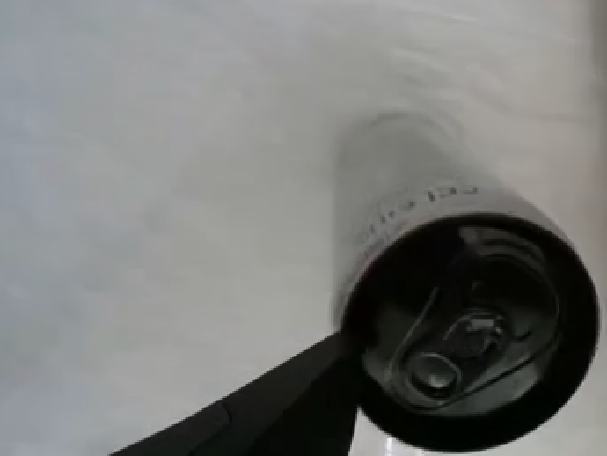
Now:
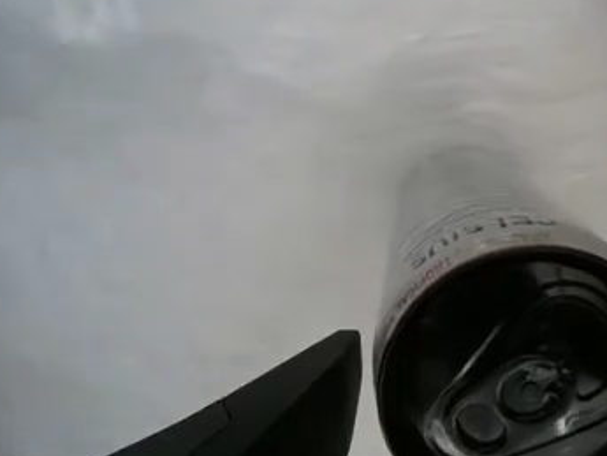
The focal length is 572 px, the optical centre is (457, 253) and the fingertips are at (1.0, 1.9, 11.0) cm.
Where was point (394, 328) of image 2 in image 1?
[357, 282]
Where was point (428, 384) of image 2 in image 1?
[385, 337]
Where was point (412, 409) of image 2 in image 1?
[372, 363]
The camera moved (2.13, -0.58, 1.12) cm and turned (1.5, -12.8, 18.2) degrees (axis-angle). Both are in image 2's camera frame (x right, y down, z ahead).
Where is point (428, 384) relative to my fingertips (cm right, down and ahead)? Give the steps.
Match in image 1: (385, 337)
Lens distortion: small
Without the rotation = (385, 337) rotated by (-1.5, 12.8, -18.2) degrees = (544, 351)
Parallax in x = 544 - 428 = 116 px
Pixels from centre = 544 - 457 = 87 px
Depth = (focal length · move right - pixels from centre · move ahead) / parallax = (572 · 2.13 - 87 · 1.12) / 116 = (1218.36 - 97.44) / 116 = 1120.92 / 116 = 9.7 cm
Right of the camera = (x - centre x) · depth / focal length = (428 - 457) · 9.7 / 572 = -0.5 cm
Down from the camera = (y - centre y) · depth / focal length = (384 - 253) · 9.7 / 572 = 2.2 cm
Offset = (right, down, depth) - fingertips = (-0.5, 2.2, 9.7) - (1.0, 1.9, 11.0) = (-1.5, 0.3, -1.3) cm
Would closing now pinch that exact spot? yes
